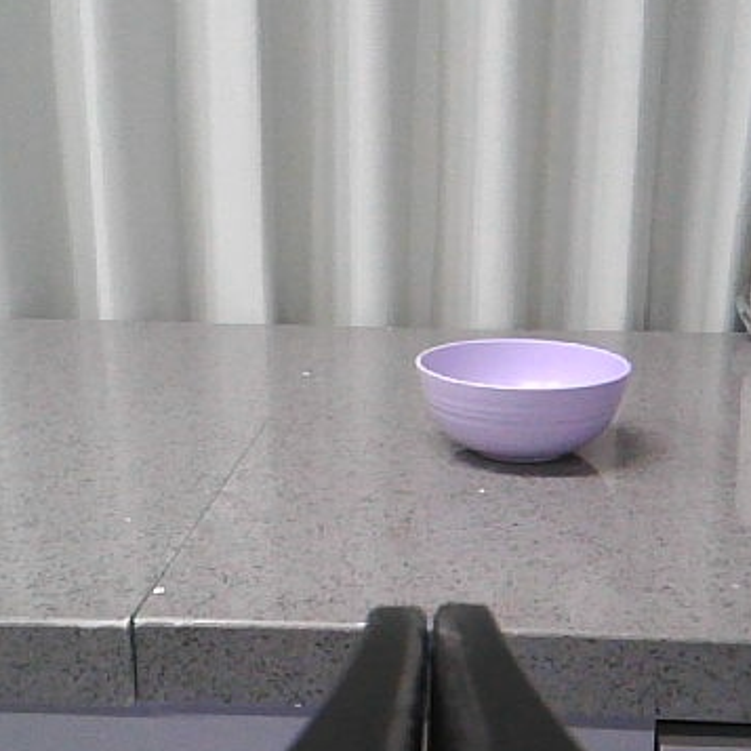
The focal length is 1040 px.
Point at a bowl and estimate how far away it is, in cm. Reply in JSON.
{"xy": [514, 400], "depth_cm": 59.8}
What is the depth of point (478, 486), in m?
0.607
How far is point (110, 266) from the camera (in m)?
1.063
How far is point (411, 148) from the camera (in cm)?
103.0
